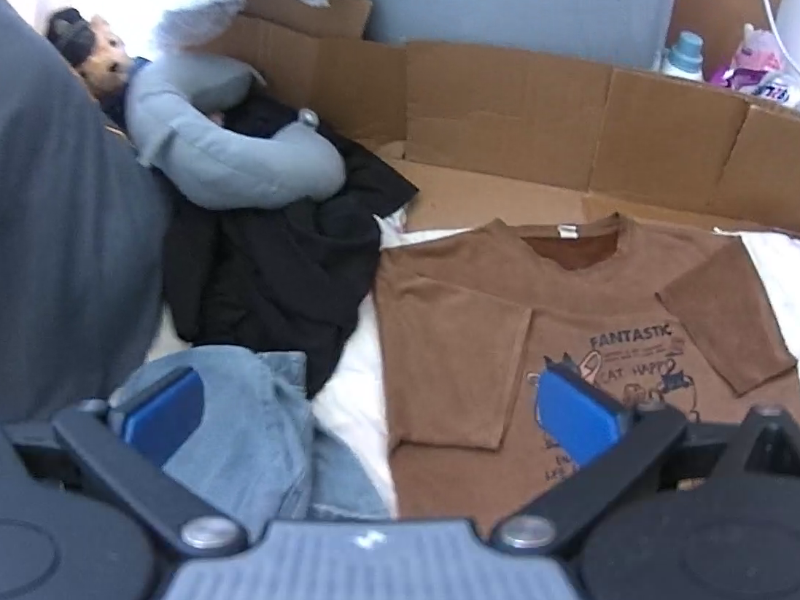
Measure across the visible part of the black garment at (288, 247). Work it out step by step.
Actual span ≈ 25.7 cm
Endpoints: (176, 196), (371, 286)
Span in the image = √((371 - 176)² + (286 - 196)²) = 215 px
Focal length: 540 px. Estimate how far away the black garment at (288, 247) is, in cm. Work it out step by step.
Depth = focal length × actual span / span in the image = 540 × 25.7 / 215 = 64.5 cm
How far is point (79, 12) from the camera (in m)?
0.56
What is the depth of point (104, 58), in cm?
56.7
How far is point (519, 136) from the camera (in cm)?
79.1
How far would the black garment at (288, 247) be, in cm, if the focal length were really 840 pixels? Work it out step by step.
Depth = focal length × actual span / span in the image = 840 × 25.7 / 215 = 100.4 cm
